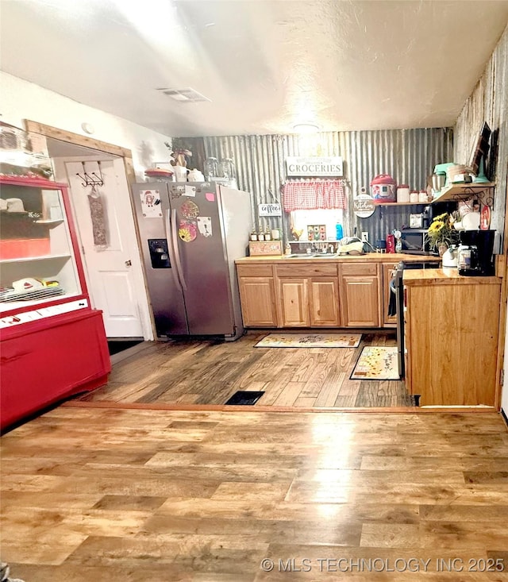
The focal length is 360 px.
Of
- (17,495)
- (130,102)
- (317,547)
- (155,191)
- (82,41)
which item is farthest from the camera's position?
(155,191)

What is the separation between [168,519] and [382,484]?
3.31ft

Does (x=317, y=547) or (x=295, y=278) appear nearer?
(x=317, y=547)

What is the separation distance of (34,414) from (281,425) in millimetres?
1855

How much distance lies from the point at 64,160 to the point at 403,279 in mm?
3905

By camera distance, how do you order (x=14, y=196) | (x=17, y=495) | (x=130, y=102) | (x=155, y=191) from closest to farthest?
(x=17, y=495) → (x=14, y=196) → (x=130, y=102) → (x=155, y=191)

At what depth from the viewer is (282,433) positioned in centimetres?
223

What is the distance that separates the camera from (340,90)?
10.2 ft

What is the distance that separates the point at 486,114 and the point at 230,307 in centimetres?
296

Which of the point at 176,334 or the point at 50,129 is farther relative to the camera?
the point at 176,334

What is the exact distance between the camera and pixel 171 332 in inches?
173

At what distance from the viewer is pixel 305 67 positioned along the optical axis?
8.59 ft

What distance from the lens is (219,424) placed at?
238 centimetres

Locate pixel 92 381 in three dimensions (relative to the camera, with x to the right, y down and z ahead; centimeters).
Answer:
(-139, 78, 310)

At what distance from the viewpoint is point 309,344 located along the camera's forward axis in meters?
4.02

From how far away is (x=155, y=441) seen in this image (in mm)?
2240

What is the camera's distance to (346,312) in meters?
4.25

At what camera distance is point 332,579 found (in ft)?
4.26

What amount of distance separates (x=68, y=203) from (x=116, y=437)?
1873 mm

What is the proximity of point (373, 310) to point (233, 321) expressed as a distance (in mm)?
1630

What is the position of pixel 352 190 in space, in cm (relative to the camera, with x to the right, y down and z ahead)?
(128, -131, 470)

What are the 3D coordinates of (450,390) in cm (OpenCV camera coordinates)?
(130, 65, 238)

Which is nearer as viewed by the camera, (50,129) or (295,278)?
(50,129)
